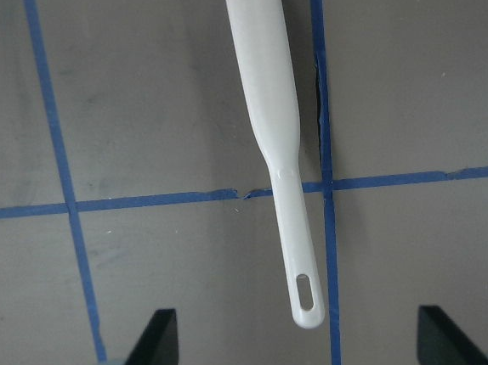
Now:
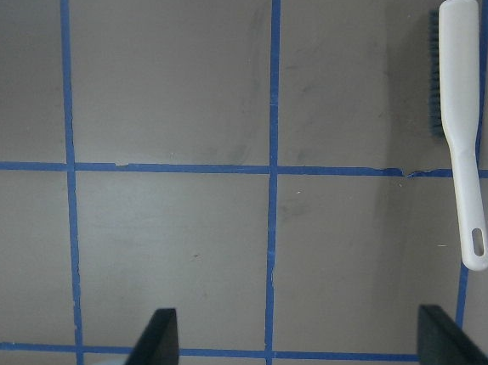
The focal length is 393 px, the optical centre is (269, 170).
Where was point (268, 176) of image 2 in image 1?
[66, 215]
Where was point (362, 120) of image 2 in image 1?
[172, 133]
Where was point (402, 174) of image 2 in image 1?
[236, 196]
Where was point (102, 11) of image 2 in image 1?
out of view
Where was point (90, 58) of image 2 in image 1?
out of view
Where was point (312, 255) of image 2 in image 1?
[142, 305]
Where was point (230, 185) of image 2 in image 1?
[22, 231]
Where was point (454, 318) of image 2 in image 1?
[330, 360]
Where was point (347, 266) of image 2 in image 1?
[187, 313]
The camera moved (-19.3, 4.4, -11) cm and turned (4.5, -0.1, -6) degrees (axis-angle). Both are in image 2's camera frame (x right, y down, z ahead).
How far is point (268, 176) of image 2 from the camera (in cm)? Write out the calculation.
In image 1: (66, 215)
Lens distortion: small
With the camera's turn undone = (66, 215) rotated by (-4.5, 0.1, 6) degrees = (60, 225)
Disparity in x = 60 - 268 = -208 px
Pixels from centre = 60 - 269 = -209 px
Depth = (focal length · move right - pixels from centre · move ahead) / disparity = (393 · (-19.3) - (-209) · (-11)) / (-208) = (-7584.9 - 2299) / (-208) = -9883.9 / (-208) = 47.5 cm
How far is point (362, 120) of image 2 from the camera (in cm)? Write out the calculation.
In image 1: (172, 133)
Lens distortion: small
With the camera's turn undone = (172, 133) rotated by (-4.5, 0.1, 6) degrees = (176, 154)
Disparity in x = 176 - 362 = -186 px
Pixels from centre = 176 - 269 = -93 px
Depth = (focal length · move right - pixels from centre · move ahead) / disparity = (393 · (-19.3) - (-93) · (-11)) / (-186) = (-7584.9 - 1023) / (-186) = -8607.9 / (-186) = 46.3 cm
